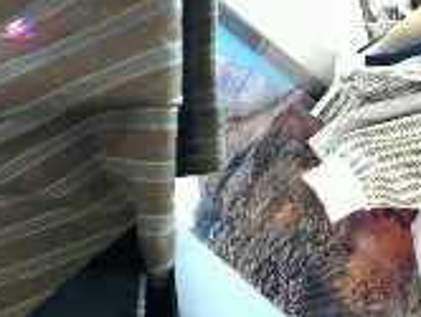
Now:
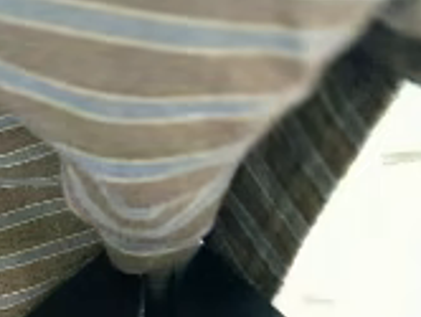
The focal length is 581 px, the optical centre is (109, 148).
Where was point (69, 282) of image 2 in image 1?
on the gripper
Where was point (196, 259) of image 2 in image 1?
on the gripper
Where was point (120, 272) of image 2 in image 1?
on the gripper
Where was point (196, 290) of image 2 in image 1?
on the gripper
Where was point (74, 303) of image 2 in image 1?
on the gripper
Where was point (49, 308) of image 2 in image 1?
on the gripper
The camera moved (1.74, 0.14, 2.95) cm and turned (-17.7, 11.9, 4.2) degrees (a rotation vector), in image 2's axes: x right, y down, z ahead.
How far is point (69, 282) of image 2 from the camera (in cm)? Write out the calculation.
Same point in image 1: it moves with the camera, so can't triangulate
Depth ~ 12.0 cm
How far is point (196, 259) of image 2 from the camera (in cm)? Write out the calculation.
Same point in image 1: it moves with the camera, so can't triangulate
Depth ~ 13.3 cm
